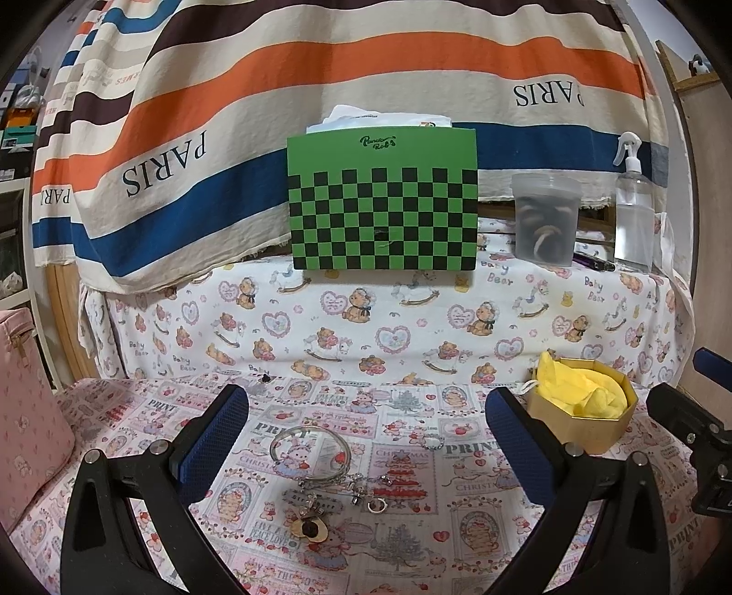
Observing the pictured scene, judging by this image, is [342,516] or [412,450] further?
[412,450]

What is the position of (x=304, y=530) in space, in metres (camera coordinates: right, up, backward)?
(-0.039, -0.146, -0.136)

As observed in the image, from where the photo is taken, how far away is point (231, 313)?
12.35 inches

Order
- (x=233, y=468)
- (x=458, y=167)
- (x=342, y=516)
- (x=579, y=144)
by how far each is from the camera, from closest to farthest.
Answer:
(x=342, y=516)
(x=233, y=468)
(x=458, y=167)
(x=579, y=144)

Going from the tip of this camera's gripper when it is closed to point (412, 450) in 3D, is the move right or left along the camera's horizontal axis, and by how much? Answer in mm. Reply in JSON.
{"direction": "right", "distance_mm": 41}

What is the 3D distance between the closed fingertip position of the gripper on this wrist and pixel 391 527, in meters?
0.11

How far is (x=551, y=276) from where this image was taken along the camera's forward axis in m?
0.25

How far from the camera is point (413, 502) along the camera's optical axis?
16.2cm

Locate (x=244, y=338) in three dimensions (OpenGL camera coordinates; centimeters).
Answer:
(-14.6, -4.1, -32.1)

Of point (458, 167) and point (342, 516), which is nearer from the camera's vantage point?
point (342, 516)

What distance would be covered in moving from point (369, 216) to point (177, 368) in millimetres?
352

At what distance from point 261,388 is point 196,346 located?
12.0 centimetres

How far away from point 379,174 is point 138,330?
44.5 cm

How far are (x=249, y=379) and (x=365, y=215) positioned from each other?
0.791 feet

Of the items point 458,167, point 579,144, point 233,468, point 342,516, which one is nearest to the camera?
point 342,516

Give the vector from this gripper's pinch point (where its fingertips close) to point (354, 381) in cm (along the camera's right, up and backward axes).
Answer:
(-1.1, -5.3, -18.7)

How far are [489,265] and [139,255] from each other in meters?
0.41

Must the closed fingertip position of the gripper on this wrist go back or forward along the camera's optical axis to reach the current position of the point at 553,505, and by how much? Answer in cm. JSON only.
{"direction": "back", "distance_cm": 8.5}

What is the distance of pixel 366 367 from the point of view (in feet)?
1.02

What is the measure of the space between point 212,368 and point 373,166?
1.069 feet

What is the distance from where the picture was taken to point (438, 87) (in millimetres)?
268

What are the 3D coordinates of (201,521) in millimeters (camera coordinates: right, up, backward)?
(-115, -153, -129)

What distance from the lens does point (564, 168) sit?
275 mm

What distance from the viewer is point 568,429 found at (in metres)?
0.17

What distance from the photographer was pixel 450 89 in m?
0.27

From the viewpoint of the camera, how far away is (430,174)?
0.710ft
